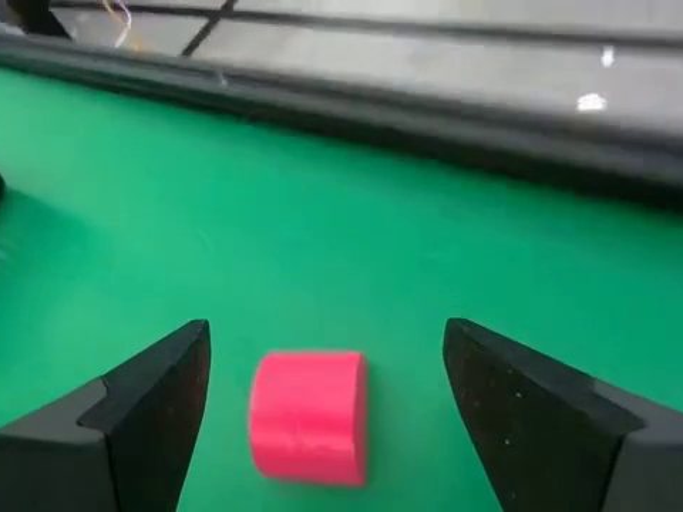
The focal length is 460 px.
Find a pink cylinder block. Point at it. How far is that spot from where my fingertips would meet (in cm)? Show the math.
Where the fingertips would meet: at (326, 337), depth ~ 10.9 cm
Pink cylinder block: at (308, 414), depth ~ 12.9 cm
Forward = object depth - fingertip depth = 12.9 - 10.9 = 2.0 cm
Right of the fingertips ~ -0.3 cm
Down from the fingertips ~ 2.5 cm
Total distance = sqrt(forward**2 + right**2 + down**2) = sqrt(2.0**2 + (-0.3)**2 + 2.5**2) = 3.2 cm
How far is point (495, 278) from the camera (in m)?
0.151
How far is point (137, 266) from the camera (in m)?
0.206
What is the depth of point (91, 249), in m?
0.220
